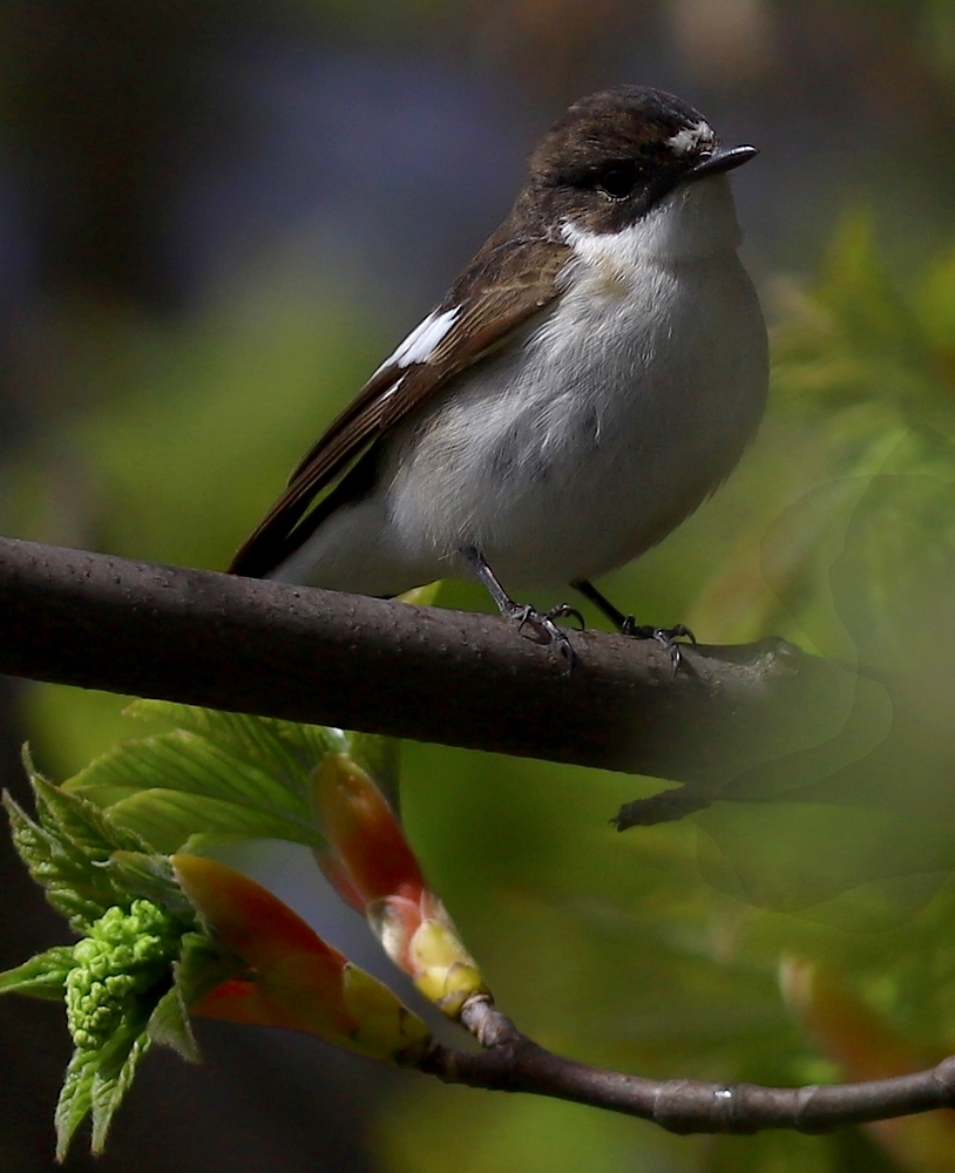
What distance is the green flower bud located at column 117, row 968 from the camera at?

Approximately 34.5 cm.

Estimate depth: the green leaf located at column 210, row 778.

Its depth is about 35.9 cm.

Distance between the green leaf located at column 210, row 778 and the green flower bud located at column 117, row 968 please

approx 3.3 cm

